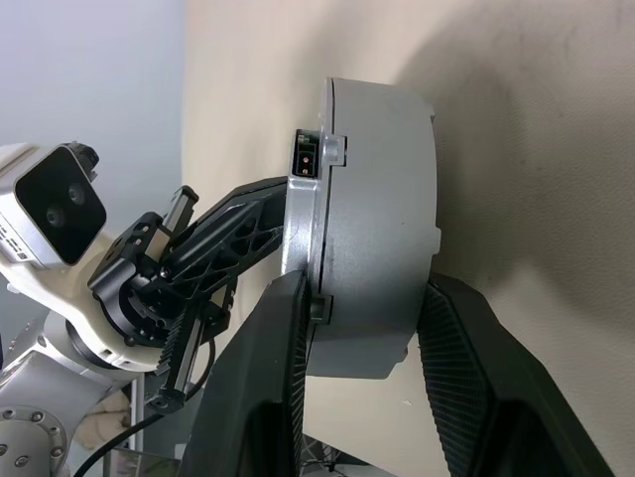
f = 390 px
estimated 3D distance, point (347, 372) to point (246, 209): 6.9 cm
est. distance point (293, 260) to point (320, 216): 1.5 cm
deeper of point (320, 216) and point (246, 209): point (246, 209)
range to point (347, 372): 10.2 cm
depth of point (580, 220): 8.8 cm
